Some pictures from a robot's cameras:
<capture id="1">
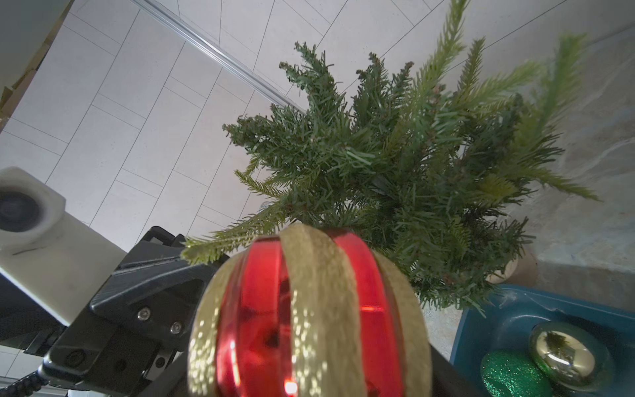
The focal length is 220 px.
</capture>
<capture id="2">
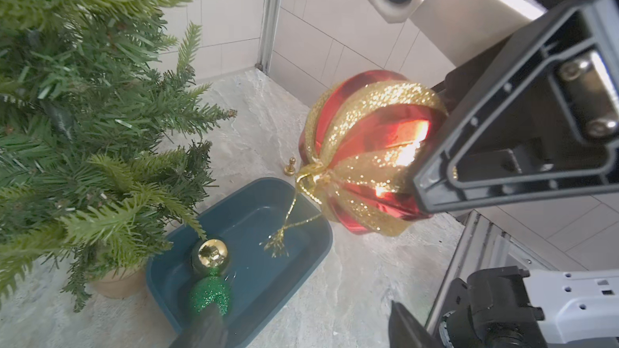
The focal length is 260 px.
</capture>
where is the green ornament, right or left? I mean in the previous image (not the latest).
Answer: Right.
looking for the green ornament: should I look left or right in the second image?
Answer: Left.
